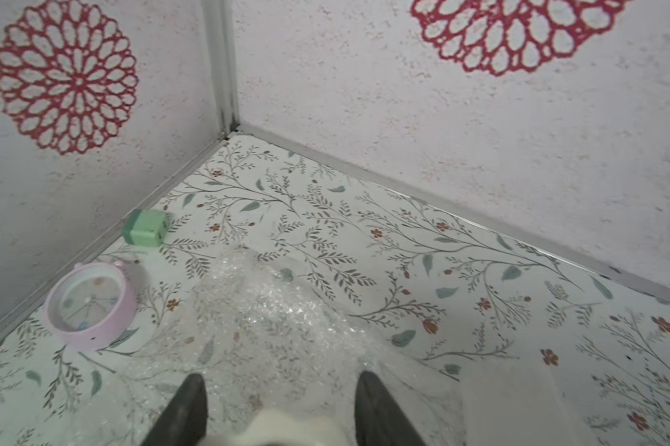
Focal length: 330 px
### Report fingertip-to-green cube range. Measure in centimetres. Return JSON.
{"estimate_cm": 37.5}

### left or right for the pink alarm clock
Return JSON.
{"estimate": "left"}

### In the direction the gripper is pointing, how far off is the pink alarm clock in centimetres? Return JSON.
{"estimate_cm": 20.2}

